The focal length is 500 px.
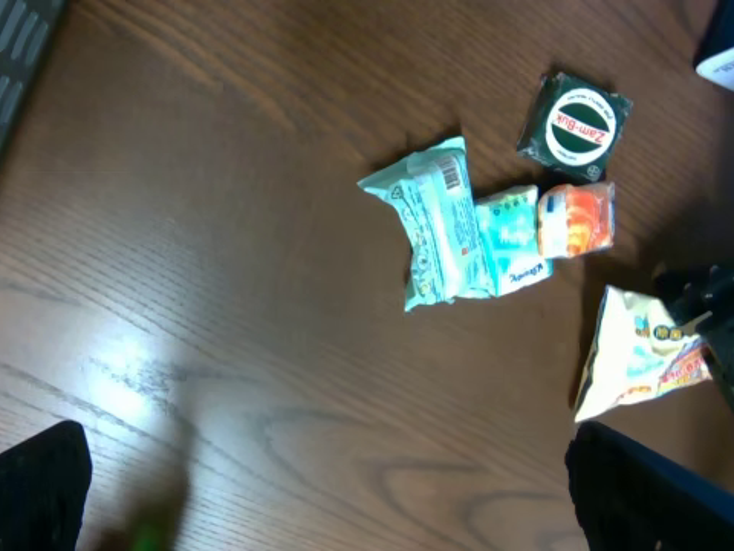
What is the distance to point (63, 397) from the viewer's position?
13.54 inches

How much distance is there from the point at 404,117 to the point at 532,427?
295 mm

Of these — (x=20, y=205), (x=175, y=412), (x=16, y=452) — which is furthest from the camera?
(x=175, y=412)

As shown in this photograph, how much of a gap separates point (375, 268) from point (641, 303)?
0.781 feet

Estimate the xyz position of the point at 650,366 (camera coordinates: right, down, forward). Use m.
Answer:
(0.250, 0.081, 0.459)

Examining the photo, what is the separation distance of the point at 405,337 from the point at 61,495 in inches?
13.31

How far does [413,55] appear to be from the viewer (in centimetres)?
36.6

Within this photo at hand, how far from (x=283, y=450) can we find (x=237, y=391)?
0.213 ft

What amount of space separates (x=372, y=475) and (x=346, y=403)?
72 mm

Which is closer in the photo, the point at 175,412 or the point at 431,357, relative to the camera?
the point at 175,412

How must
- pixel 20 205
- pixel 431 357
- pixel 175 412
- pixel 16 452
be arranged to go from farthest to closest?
pixel 431 357 > pixel 175 412 > pixel 20 205 > pixel 16 452

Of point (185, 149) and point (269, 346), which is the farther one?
point (269, 346)

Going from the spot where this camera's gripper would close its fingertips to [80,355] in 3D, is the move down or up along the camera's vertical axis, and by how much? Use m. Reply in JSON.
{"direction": "down", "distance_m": 0.024}

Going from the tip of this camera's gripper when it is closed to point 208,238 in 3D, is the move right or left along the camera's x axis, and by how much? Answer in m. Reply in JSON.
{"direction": "left", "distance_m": 0.106}

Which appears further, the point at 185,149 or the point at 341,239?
the point at 341,239

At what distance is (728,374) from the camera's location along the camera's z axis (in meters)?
0.36

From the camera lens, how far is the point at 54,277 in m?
0.33

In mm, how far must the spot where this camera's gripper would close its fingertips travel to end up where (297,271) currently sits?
285

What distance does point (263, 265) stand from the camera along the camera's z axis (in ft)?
1.20

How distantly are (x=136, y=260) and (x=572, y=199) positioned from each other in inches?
12.42

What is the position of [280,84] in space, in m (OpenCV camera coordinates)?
(-0.061, -0.134, 0.345)

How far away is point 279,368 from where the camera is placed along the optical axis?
384mm

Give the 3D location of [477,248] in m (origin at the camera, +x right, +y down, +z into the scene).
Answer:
(0.081, -0.020, 0.375)

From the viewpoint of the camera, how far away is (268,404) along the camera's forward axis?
1.273ft

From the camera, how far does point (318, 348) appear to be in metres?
0.39

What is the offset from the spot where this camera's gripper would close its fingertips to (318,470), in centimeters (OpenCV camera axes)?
(-3.2, 12.9, 31.6)

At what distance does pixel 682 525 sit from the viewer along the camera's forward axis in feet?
0.23
